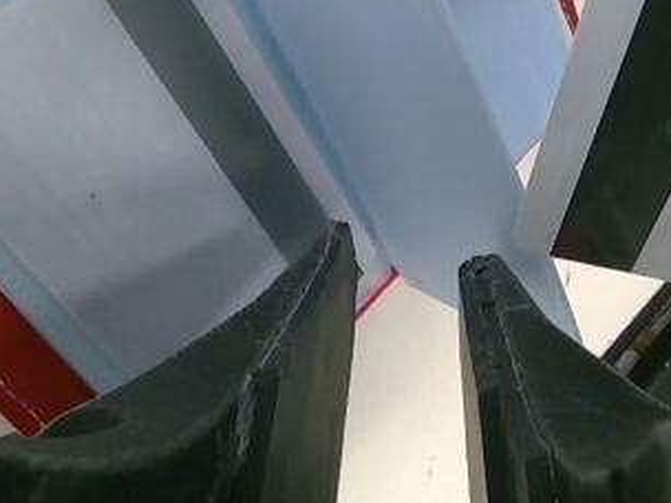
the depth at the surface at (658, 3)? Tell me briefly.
In this image, the depth of the surface at (658, 3) is roughly 3.5 inches.
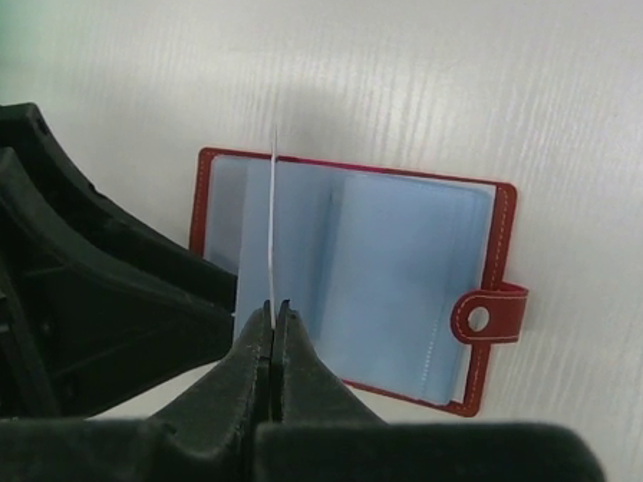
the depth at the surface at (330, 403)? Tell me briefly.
In this image, the depth of the surface at (330, 403) is roughly 3.3 inches.
